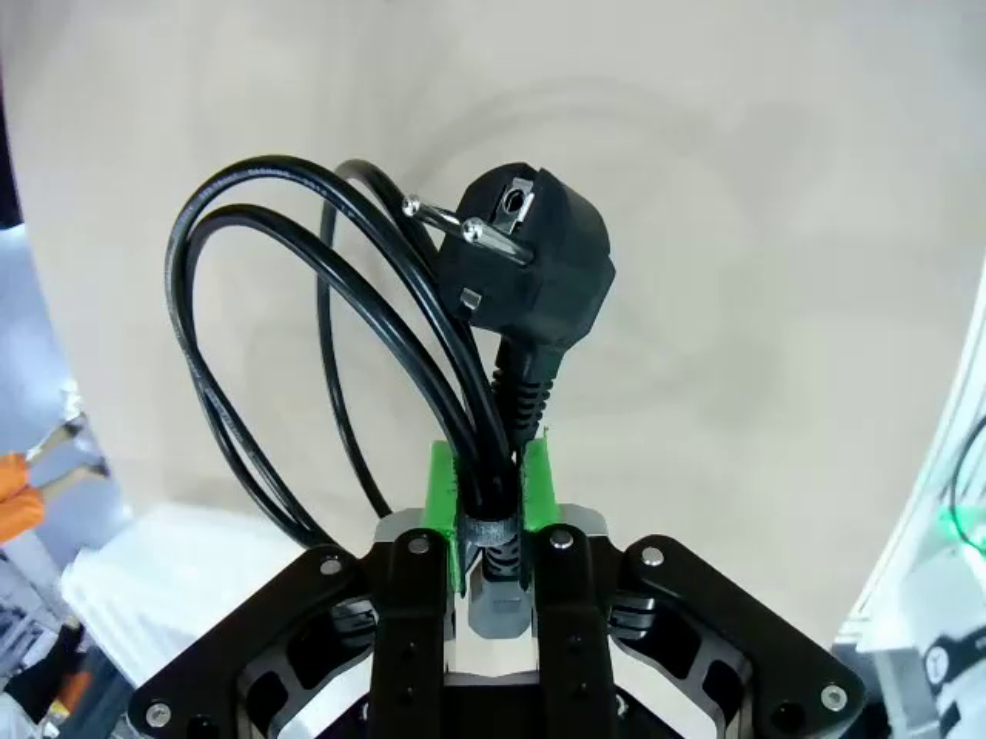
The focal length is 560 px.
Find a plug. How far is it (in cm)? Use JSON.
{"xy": [526, 270], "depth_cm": 11.8}
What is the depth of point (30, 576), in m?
2.55
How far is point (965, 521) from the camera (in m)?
0.41
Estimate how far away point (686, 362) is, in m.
0.26
